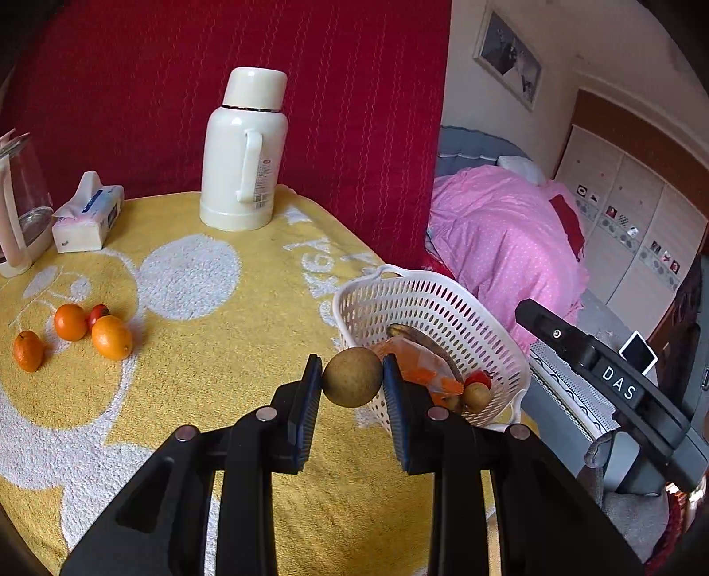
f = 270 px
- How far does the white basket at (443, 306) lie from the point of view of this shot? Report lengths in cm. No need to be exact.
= 30
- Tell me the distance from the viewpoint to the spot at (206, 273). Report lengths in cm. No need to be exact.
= 29
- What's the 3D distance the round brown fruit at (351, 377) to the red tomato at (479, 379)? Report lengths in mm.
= 177
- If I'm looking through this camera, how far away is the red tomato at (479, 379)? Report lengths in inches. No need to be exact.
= 9
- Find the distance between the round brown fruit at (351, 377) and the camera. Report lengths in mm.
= 113
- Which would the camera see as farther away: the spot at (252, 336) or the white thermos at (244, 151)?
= white thermos at (244, 151)
